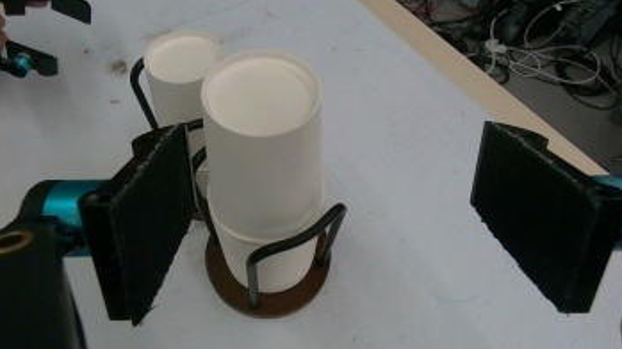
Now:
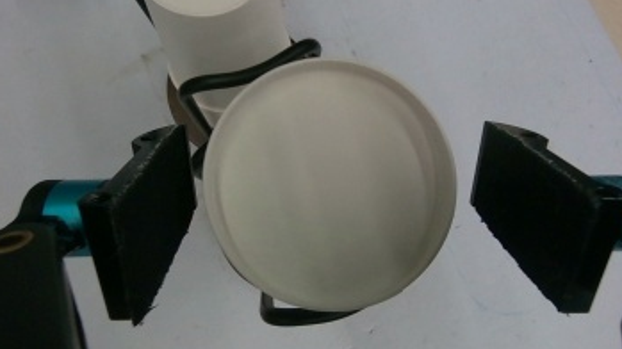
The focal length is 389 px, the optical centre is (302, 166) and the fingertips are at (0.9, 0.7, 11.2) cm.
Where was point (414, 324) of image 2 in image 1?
[389, 325]
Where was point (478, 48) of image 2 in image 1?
[383, 118]
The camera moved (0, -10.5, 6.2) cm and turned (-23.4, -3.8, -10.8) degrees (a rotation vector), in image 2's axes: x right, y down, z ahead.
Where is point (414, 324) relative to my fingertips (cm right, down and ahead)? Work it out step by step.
In image 1: (389, 325)
Lens distortion: small
Corrected for the turn = (389, 325) rotated by (23.4, 3.8, 10.8) degrees = (393, 174)
Disparity in y = 174 - 324 = -150 px
Pixels from centre = 174 - 166 = 8 px
Depth = (focal length * move down - pixels from centre * move ahead) / disparity = (389 * (-10.5) - 8 * 6.2) / (-150) = (-4084.5 - 49.6) / (-150) = -4134.1 / (-150) = 27.6 cm
Right of the camera ≈ 8.0 cm
Down from the camera ≈ 11.3 cm
From the fingertips = (right, down, depth) - fingertips = (8.0, 11.3, 27.6) - (0.9, 0.7, 11.2) = (7.1, 10.6, 16.4) cm
Would closing now pinch that exact spot? no
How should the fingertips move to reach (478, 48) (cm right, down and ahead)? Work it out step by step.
In image 1: (383, 118)
Lens distortion: small
Corrected for the turn = (383, 118) rotated by (23.4, 3.8, 10.8) degrees = (450, -41)
Disparity in y = -41 - 48 = -89 px
Pixels from centre = -41 - 166 = -207 px
Depth = (focal length * move down - pixels from centre * move ahead) / disparity = (389 * (-10.5) - (-207) * 6.2) / (-89) = (-4084.5 - (-1283.4)) / (-89) = -2801.1 / (-89) = 31.5 cm
Right of the camera ≈ 14.4 cm
Down from the camera ≈ -9.6 cm
From the fingertips = (right, down, depth) - fingertips = (14.4, -9.6, 31.5) - (0.9, 0.7, 11.2) = (13.5, -10.3, 20.3) cm
Would closing now pinch that exact spot? no
